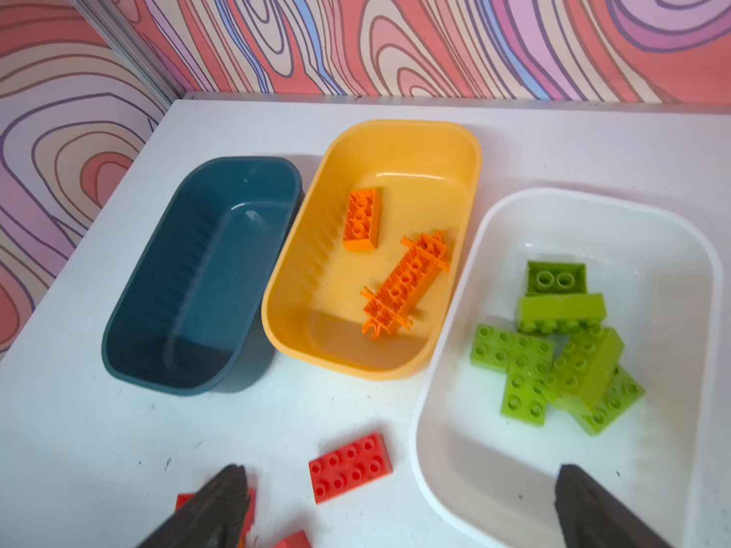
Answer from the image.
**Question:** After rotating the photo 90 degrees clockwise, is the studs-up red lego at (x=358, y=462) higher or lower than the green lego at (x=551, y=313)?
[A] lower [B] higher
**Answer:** [B] higher

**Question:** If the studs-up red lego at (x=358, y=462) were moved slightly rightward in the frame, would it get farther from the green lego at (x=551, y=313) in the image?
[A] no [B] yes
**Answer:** [A] no

